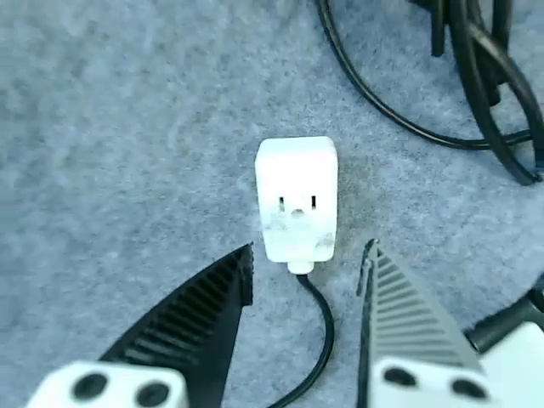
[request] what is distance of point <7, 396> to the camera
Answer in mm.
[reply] 236 mm
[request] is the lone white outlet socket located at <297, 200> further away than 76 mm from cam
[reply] yep
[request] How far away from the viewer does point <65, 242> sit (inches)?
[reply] 7.1 in
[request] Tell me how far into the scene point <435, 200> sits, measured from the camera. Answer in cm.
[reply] 16.2 cm
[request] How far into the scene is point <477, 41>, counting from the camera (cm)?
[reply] 11.9 cm
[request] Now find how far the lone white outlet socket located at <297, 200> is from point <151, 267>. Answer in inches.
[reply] 3.5 in
